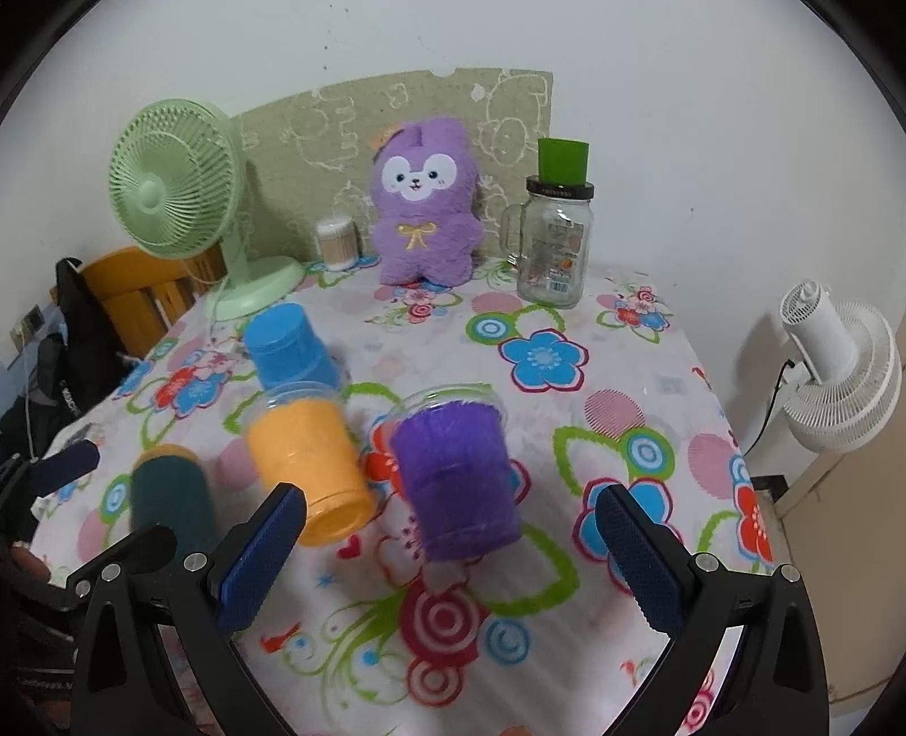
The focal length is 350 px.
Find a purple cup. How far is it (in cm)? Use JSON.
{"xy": [456, 473], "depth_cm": 16.6}
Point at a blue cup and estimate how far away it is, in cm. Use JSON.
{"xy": [291, 347], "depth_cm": 22.9}
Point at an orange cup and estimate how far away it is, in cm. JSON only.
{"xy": [308, 459], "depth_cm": 17.5}
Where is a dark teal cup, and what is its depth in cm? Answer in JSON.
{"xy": [169, 499], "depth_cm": 15.8}
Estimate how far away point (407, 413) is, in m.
0.27
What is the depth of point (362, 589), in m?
0.17
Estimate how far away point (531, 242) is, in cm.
34.1
